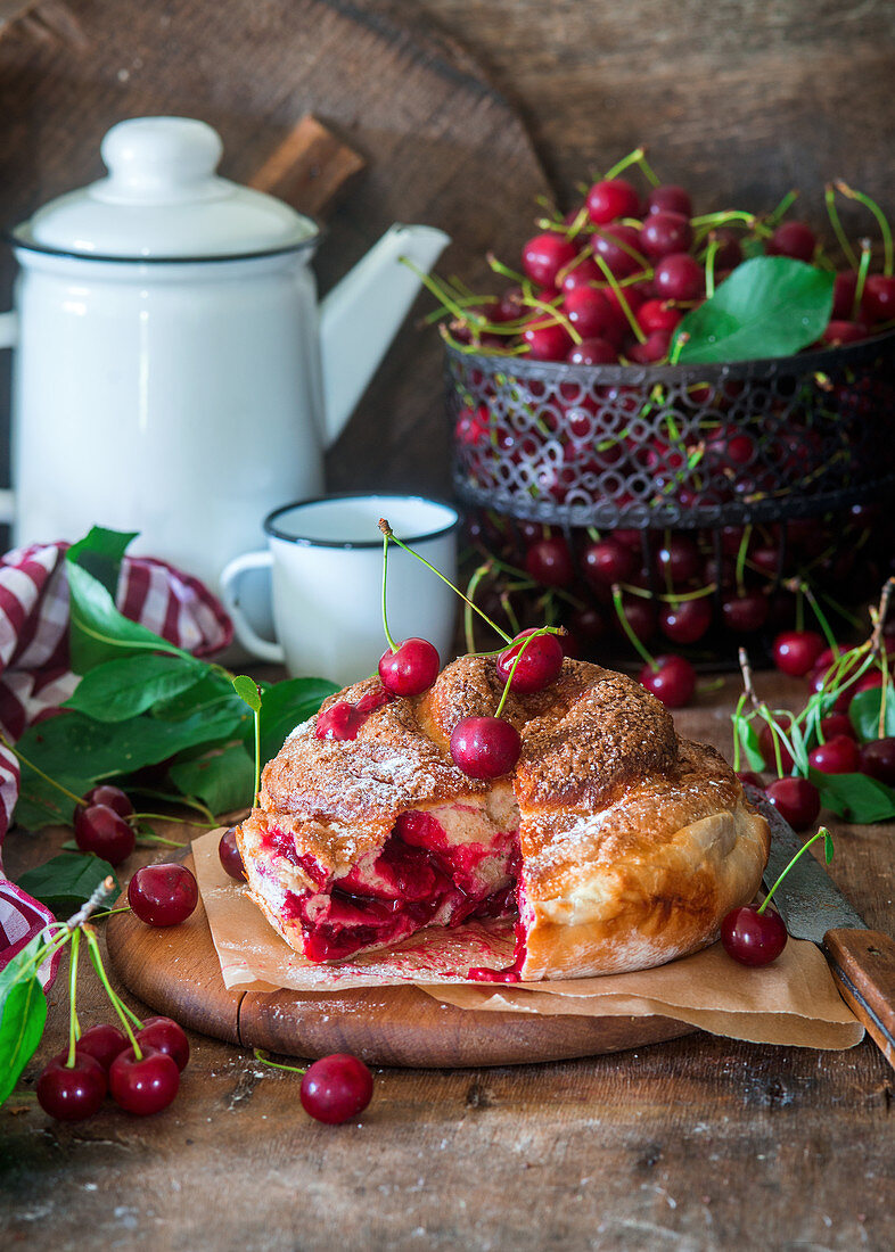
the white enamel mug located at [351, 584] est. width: 77 mm
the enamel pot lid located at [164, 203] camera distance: 872 mm
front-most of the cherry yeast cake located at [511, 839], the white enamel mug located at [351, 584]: the cherry yeast cake
